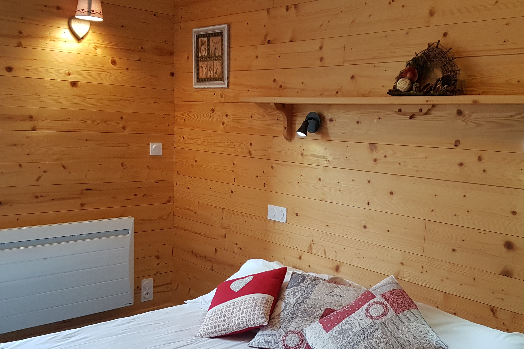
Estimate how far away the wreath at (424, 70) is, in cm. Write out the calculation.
Opposite edges: (387, 91), (463, 91)
True size ≈ 31.7 cm
Apparent size = 463 - 387 = 76 px
Focal length ≈ 550 px
Depth = focal length × true size / apparent size = 550 × 31.7 / 76 = 229.4 cm
